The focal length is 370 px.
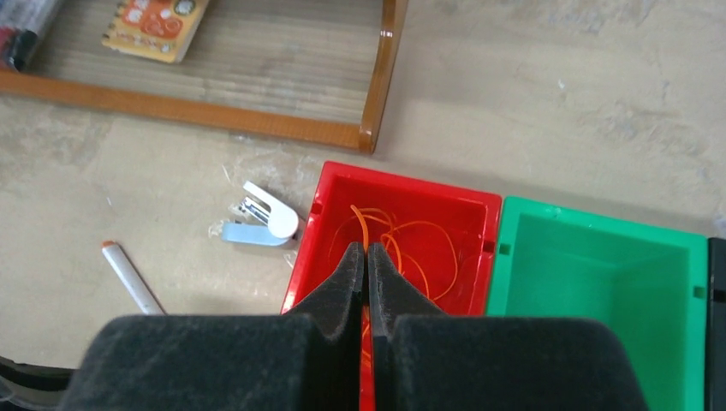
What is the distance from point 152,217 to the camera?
1.106 feet

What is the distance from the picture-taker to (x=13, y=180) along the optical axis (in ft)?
1.18

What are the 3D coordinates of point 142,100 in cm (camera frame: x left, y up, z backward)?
(21.1, 10.3, -34.2)

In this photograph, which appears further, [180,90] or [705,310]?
[180,90]

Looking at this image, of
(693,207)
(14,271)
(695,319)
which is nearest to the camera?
(695,319)

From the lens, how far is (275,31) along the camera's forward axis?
0.38 m

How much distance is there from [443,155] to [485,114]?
0.06 m

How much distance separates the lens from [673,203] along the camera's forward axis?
0.996 feet

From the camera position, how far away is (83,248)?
335 mm

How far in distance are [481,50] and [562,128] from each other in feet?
0.35

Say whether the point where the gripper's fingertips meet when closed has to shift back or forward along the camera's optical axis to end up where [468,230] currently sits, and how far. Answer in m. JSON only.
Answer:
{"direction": "forward", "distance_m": 0.133}

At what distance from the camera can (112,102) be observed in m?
0.34

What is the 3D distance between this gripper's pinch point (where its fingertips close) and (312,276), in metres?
0.11

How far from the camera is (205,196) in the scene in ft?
1.11

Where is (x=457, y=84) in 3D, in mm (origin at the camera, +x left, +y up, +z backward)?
(-82, 119, -346)

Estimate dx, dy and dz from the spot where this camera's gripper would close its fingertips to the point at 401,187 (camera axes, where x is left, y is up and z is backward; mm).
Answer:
(-22, 31, -95)

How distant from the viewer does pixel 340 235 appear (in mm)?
286

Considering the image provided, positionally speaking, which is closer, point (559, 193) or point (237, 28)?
point (559, 193)

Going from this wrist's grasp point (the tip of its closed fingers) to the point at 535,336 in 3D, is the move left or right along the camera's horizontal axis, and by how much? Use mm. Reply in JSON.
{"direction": "right", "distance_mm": 16}

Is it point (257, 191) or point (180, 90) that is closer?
point (257, 191)

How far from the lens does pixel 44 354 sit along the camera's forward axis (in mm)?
314

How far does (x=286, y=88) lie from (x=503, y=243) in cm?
25.1

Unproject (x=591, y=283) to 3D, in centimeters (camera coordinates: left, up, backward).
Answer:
(-17.5, -5.7, -29.1)

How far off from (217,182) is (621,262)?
341 millimetres

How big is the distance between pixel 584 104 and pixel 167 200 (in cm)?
38.9

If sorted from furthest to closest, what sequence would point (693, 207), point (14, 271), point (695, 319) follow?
point (14, 271) → point (693, 207) → point (695, 319)

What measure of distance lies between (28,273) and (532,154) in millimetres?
464
